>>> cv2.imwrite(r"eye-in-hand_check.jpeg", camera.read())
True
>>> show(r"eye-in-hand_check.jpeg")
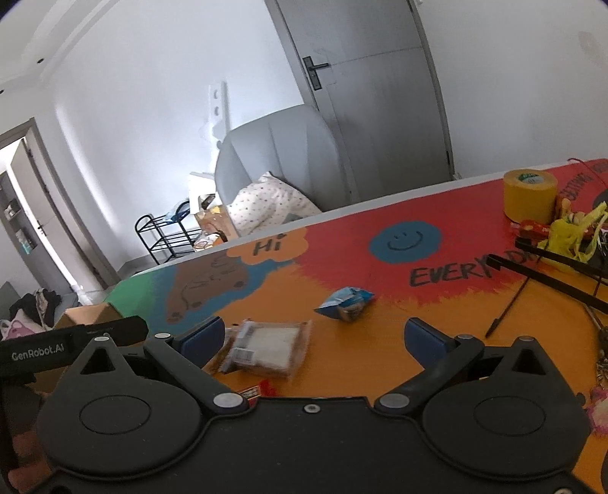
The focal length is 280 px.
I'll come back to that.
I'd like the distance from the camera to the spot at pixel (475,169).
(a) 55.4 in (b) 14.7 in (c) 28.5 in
a

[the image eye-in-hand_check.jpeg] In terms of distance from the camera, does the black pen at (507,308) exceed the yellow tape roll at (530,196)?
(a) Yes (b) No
b

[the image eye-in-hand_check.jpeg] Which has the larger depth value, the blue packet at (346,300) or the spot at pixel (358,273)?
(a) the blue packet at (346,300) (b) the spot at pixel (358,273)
b

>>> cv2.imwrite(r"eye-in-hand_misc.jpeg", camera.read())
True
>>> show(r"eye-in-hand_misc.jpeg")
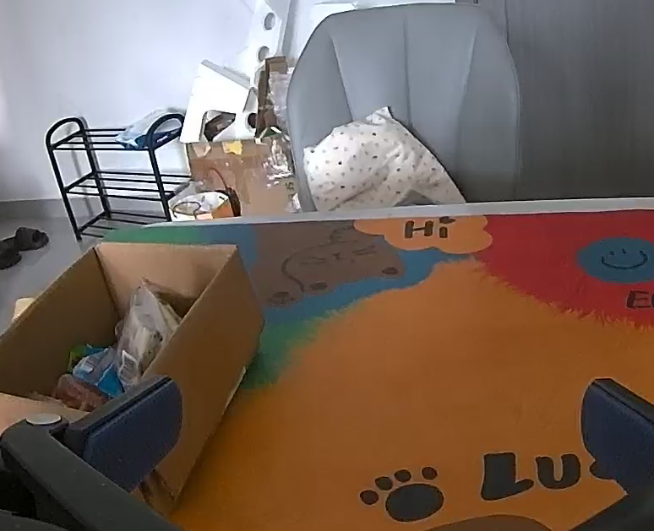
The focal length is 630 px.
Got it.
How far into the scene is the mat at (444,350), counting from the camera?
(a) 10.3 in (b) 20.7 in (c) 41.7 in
b

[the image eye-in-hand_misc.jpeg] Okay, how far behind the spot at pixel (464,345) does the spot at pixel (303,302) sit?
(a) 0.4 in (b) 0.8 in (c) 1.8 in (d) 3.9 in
d

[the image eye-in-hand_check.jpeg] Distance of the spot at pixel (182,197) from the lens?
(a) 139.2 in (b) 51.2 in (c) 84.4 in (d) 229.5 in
c

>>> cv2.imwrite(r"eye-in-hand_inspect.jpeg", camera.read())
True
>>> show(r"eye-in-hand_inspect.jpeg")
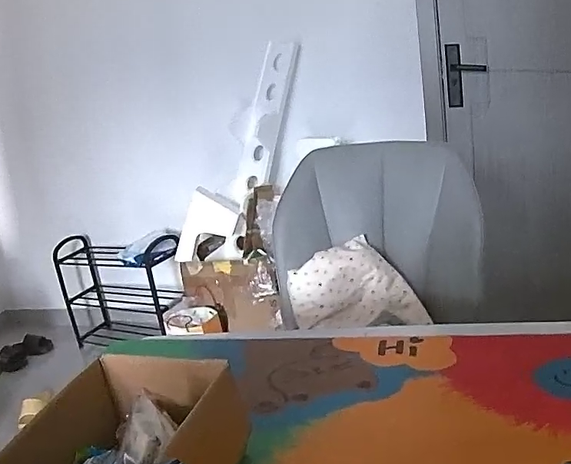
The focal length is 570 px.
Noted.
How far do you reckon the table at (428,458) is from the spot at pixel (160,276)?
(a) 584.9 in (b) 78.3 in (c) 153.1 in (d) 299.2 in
b

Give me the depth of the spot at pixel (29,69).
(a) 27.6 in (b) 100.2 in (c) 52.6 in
b

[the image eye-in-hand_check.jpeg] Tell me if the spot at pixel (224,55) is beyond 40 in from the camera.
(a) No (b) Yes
b

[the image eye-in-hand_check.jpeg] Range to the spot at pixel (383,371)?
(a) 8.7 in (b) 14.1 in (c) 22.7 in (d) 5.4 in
a

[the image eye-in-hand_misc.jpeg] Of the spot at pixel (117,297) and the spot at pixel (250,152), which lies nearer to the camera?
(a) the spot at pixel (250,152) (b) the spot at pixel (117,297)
b

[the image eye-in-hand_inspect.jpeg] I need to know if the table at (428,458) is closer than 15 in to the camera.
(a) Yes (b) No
b

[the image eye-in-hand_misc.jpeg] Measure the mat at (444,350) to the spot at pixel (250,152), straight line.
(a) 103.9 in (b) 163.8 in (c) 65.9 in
c

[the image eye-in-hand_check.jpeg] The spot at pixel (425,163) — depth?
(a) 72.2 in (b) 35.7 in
a

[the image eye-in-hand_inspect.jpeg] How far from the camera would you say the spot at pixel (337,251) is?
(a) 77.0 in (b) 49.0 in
b

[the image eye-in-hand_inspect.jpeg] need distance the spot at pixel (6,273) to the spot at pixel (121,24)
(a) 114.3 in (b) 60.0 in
b

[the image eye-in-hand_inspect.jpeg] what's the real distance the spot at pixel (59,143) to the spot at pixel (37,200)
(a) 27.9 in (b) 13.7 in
b

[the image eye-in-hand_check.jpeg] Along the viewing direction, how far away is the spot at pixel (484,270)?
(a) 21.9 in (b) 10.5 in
b

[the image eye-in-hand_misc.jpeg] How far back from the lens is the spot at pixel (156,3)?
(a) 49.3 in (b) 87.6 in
b

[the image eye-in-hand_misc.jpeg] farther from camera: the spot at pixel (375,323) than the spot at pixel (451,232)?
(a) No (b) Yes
a

